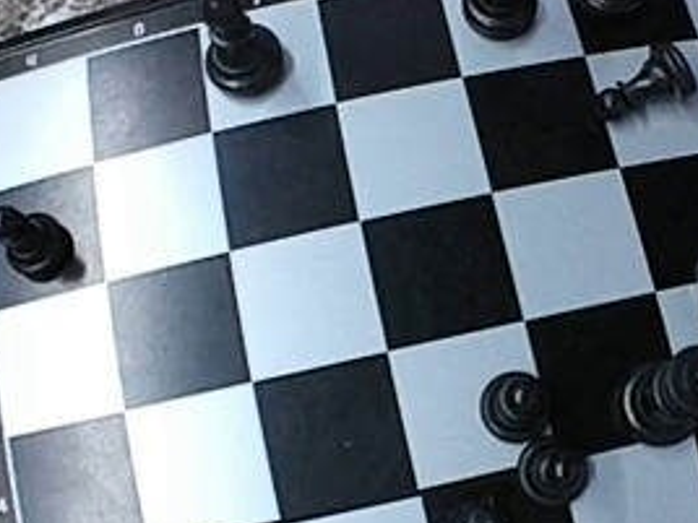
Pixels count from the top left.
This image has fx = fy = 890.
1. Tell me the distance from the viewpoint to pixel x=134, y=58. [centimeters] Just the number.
22.8
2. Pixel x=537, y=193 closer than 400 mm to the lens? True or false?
True
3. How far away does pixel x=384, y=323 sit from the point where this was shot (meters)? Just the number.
0.202
